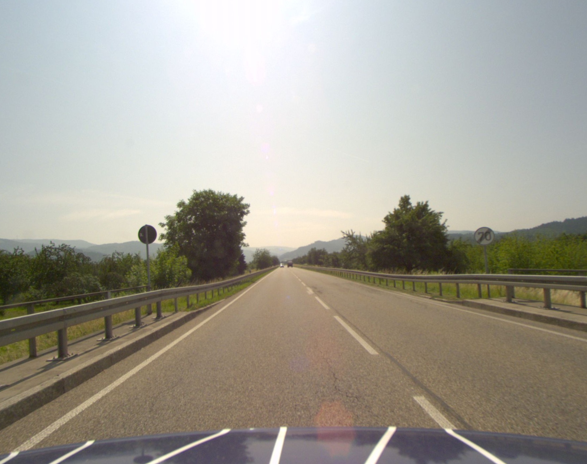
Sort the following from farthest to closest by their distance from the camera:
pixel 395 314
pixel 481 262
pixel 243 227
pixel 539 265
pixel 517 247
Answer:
pixel 481 262
pixel 517 247
pixel 539 265
pixel 243 227
pixel 395 314

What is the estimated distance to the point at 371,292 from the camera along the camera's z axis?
18.6m

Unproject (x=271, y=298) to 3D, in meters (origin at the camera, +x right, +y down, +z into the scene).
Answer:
(-1.12, 3.33, 15.71)

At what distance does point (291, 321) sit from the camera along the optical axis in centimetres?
936

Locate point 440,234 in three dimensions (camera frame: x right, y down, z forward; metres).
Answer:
(12.04, 0.25, 26.93)

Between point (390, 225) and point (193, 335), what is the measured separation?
2597 cm

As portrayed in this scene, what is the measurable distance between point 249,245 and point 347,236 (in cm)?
1274

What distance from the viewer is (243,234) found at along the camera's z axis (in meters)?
36.9

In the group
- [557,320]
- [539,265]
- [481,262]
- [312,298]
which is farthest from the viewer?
[481,262]

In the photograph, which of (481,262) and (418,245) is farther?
(481,262)

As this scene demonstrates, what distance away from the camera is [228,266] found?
31918 millimetres

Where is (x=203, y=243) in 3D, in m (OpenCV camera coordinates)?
(-9.51, 1.26, 33.82)

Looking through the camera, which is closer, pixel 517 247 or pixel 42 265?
pixel 517 247

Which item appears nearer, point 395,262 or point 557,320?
point 557,320

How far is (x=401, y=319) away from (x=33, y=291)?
49466 mm

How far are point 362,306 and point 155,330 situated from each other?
312 inches

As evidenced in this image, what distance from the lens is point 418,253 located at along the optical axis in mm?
26519

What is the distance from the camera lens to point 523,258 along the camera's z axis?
125 ft

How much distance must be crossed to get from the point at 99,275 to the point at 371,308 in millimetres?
49380

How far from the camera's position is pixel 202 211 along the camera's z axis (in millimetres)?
30384

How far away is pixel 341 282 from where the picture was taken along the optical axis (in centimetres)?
2769

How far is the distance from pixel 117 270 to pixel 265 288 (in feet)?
126

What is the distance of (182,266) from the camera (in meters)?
20.3
